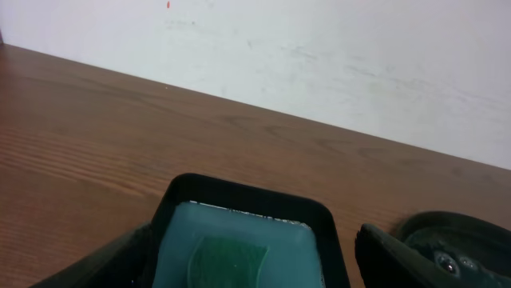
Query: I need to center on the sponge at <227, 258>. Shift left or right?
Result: That's left.
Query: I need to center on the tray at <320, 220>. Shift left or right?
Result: That's right.
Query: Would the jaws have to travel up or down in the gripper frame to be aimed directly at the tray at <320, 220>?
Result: It's down.
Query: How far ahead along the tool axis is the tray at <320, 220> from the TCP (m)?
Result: I'd say 0.166 m.
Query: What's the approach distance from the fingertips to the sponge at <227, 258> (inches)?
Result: Estimated 4.4 in.
